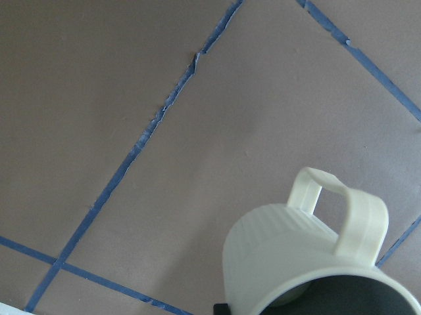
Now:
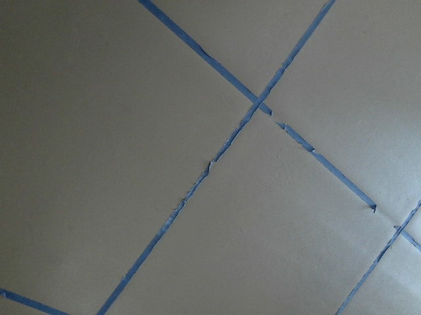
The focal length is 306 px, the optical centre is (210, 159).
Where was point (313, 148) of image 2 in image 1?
[347, 39]
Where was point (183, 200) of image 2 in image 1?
[162, 108]
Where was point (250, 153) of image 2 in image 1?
[254, 43]
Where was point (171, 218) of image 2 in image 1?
[147, 132]
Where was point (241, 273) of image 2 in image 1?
[245, 210]
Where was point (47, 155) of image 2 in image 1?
out of view
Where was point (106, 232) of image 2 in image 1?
[62, 147]
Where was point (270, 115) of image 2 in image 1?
out of view
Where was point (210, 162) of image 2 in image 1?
[197, 54]
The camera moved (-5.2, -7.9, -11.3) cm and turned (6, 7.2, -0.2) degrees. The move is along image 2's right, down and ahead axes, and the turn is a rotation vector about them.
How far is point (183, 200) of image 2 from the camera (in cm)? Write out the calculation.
Same point in image 1: (162, 108)
Lens distortion: small
With the camera's turn undone = (162, 108) rotated by (-6, -7.2, 0.2) degrees = (123, 139)
Shift in y = 139 - 200 = -61 px
Pixels from centre = 139 - 159 = -20 px
Depth = (focal length * move down - pixels from centre * move ahead) / shift = (306 * (-7.9) - (-20) * (-11.3)) / (-61) = (-2417.4 - 226) / (-61) = -2643.4 / (-61) = 43.3 cm
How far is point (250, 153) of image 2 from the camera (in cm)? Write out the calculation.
Same point in image 1: (254, 43)
Lens distortion: small
With the camera's turn undone = (254, 43) rotated by (-6, -7.2, 0.2) degrees = (215, 79)
Shift in y = 79 - 153 = -74 px
Pixels from centre = 79 - 159 = -80 px
Depth = (focal length * move down - pixels from centre * move ahead) / shift = (306 * (-7.9) - (-80) * (-11.3)) / (-74) = (-2417.4 - 904) / (-74) = -3321.4 / (-74) = 44.9 cm
